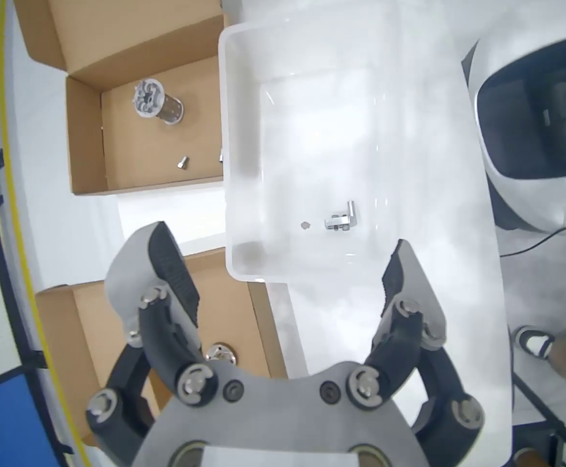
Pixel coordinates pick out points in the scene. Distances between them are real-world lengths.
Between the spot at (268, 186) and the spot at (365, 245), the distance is 6.5 in.
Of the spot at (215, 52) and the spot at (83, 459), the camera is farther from the spot at (83, 459).
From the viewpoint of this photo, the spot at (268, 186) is 13.8 in away.
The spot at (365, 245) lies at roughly 13.0 in from the camera.
